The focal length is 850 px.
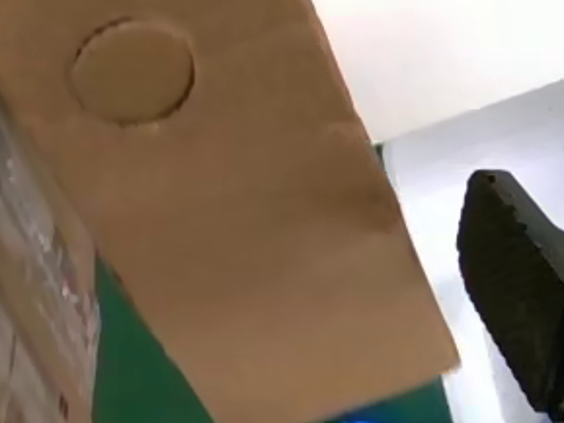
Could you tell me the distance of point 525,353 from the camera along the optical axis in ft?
0.473

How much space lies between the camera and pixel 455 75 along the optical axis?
447 mm

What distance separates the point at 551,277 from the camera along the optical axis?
0.134 meters

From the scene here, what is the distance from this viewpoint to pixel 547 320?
136 mm

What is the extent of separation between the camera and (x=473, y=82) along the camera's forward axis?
0.453 meters

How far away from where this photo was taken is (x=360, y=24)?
0.418 meters

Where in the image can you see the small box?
(172, 24)

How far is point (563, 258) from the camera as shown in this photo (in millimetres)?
136
